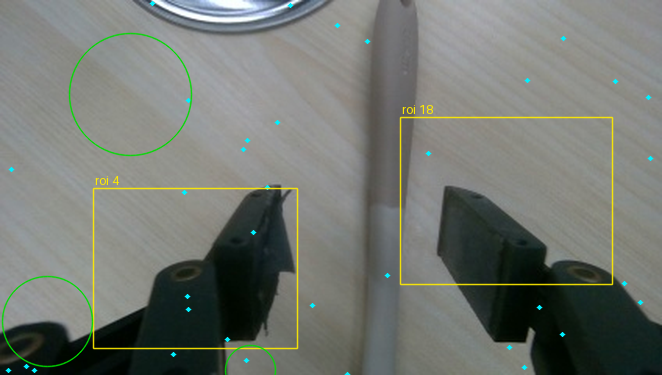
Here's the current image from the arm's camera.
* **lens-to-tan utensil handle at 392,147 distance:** 165 mm
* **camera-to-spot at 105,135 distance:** 165 mm
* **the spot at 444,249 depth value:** 102 mm
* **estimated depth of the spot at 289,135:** 169 mm
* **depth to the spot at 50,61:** 171 mm
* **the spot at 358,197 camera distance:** 164 mm
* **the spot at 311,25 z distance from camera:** 183 mm
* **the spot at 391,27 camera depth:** 182 mm
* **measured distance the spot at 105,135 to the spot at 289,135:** 90 mm
